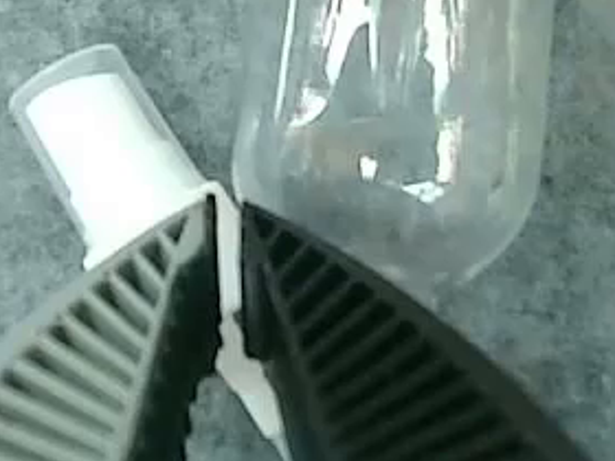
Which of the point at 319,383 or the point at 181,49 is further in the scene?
the point at 181,49

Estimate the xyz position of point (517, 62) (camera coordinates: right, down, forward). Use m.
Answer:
(0.031, -0.024, 0.142)

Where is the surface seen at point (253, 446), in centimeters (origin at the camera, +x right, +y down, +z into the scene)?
(-0.8, 3.2, 15.2)

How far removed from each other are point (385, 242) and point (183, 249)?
3.3 cm

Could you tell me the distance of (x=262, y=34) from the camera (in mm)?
150

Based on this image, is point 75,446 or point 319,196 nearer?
point 75,446

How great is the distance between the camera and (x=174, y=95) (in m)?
0.155

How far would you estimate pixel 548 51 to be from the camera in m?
0.143

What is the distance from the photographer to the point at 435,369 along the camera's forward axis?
0.335 feet

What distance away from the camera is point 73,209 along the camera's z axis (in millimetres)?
148

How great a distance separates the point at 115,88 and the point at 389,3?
0.141ft

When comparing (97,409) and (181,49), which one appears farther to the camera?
(181,49)

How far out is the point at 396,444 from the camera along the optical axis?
0.308ft

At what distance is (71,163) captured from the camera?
14.6cm

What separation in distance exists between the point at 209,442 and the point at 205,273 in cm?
3.5

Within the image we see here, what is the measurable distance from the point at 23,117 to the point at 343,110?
5.0 centimetres

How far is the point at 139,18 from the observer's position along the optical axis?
0.154 meters

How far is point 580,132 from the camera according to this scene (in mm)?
153

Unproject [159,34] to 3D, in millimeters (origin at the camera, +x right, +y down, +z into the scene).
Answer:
(-23, -31, 154)

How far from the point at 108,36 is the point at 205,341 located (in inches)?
2.14

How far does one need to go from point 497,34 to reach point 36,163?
73 mm
